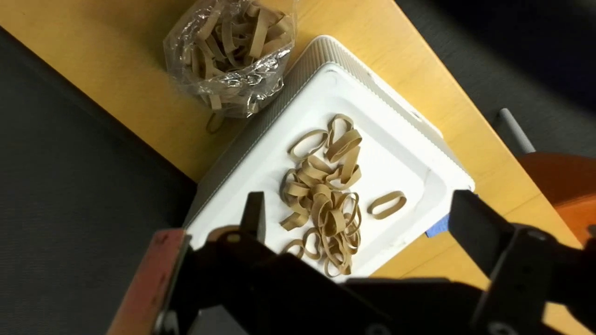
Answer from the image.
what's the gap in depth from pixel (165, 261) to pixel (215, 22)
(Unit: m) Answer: The additional distance from the camera to pixel (215, 22), beyond pixel (165, 261), is 0.296 m.
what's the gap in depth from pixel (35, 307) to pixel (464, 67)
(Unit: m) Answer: The additional distance from the camera to pixel (464, 67), beyond pixel (35, 307), is 0.841 m.
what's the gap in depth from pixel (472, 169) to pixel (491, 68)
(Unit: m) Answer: The additional distance from the camera to pixel (491, 68), beyond pixel (472, 169), is 0.633 m.
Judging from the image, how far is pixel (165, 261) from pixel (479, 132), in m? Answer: The direct distance between pixel (165, 261) and pixel (479, 132) works out to 0.601 m.
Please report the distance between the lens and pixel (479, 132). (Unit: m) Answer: The z-distance from the camera to pixel (479, 132) is 0.582 m.
